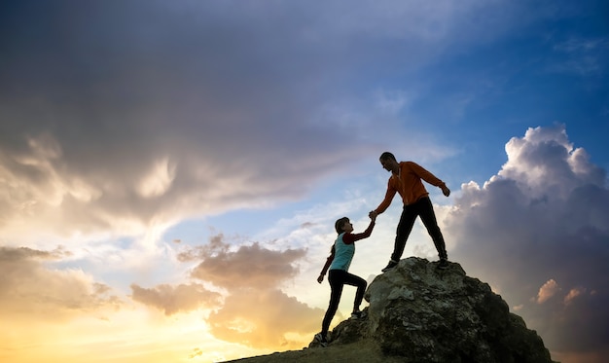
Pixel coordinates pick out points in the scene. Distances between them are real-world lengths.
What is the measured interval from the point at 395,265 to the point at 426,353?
2.76 meters

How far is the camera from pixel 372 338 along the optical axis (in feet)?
34.8

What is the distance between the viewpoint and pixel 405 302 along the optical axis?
34.3ft

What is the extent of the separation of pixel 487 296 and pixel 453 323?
5.88 ft

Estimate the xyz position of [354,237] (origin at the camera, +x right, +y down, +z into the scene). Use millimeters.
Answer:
(1440, 1622, 11578)

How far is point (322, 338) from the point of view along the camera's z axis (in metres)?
11.7

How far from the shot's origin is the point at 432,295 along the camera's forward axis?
10.8 m

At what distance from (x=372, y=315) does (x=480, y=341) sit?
282 cm

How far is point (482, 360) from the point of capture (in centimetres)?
1016

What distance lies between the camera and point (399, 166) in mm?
11750

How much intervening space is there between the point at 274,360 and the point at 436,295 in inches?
183

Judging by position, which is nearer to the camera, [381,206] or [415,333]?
[415,333]

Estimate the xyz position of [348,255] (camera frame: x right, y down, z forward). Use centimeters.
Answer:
(128, 213, 1163)

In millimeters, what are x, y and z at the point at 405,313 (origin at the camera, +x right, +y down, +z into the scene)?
(2550, 3351, 10203)

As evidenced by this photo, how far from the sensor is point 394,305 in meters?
10.5

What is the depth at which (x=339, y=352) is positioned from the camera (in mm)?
10297

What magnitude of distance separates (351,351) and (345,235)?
3.11m

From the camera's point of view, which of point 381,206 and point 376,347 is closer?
point 376,347

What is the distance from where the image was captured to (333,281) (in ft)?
37.9

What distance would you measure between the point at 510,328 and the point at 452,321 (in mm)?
2270
